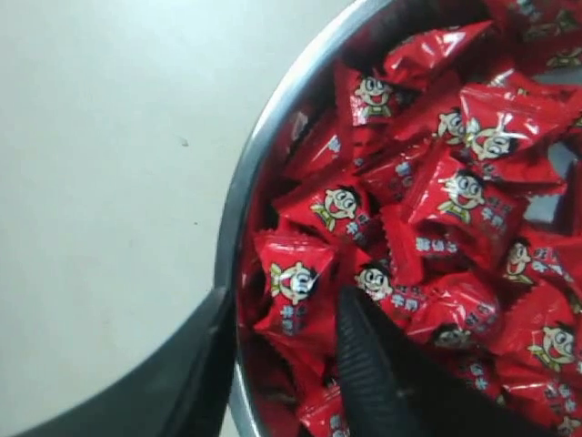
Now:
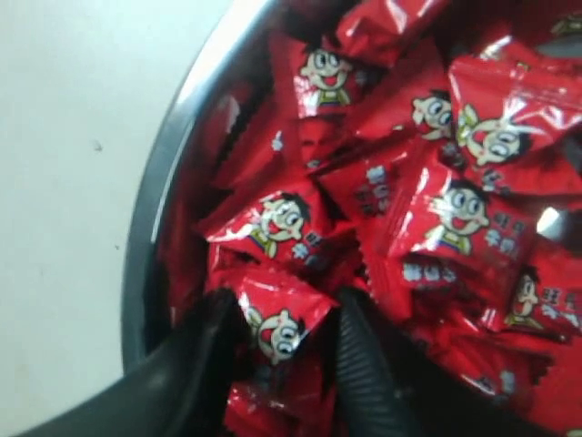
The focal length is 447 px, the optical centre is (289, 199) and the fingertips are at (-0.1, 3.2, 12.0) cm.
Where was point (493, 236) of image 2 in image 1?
[487, 212]
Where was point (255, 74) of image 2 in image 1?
[322, 92]
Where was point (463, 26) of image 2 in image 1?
[478, 62]
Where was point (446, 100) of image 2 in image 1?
[461, 115]
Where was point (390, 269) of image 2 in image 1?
[409, 233]
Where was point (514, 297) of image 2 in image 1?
[507, 260]
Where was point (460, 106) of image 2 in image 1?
[467, 118]
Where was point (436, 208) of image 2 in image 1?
[446, 188]
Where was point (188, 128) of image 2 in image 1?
[272, 130]
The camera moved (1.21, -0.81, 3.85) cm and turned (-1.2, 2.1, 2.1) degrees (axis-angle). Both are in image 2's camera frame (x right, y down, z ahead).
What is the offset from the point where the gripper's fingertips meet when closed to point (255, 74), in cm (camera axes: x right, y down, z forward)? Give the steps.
In image 1: (322, 92)
Lens distortion: small
Without the rotation = (322, 92) rotated by (1.2, -2.1, -2.1) degrees = (302, 81)
Parallax in x = 302 - 255 = 47 px
Pixels from centre = 302 - 289 = 13 px
Depth = (focal length × move right - pixels from centre × move ahead) / parallax = (447 × 1.21 - 13 × 3.85) / 47 = (540.87 - 50.05) / 47 = 490.82 / 47 = 10.4 cm
Right of the camera = (x - centre x) × depth / focal length = (255 - 289) × 10.4 / 447 = -0.8 cm
Down from the camera = (y - centre y) × depth / focal length = (74 - 199) × 10.4 / 447 = -2.9 cm
From the fingertips = (right, down, depth) - fingertips = (-0.8, -2.9, 10.4) - (-0.1, 3.2, 12.0) = (-0.7, -6.1, -1.6) cm
Between the fingers? no
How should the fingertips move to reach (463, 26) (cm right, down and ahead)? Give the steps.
In image 1: (478, 62)
Lens distortion: small
Without the rotation = (478, 62) rotated by (1.2, -2.1, -2.1) degrees = (455, 47)
Parallax in y = 47 - 26 = 21 px
Pixels from centre = 47 - 199 = -152 px
Depth = (focal length × move down - pixels from centre × move ahead) / parallax = (447 × (-0.81) - (-152) × 3.85) / 21 = (-362.07 - (-585.2)) / 21 = 223.13 / 21 = 10.6 cm
Right of the camera = (x - centre x) × depth / focal length = (463 - 289) × 10.6 / 447 = 4.1 cm
Down from the camera = (y - centre y) × depth / focal length = (26 - 199) × 10.6 / 447 = -4.1 cm
From the fingertips = (right, down, depth) - fingertips = (4.1, -4.1, 10.6) - (-0.1, 3.2, 12.0) = (4.2, -7.3, -1.4) cm
Between the fingers? no
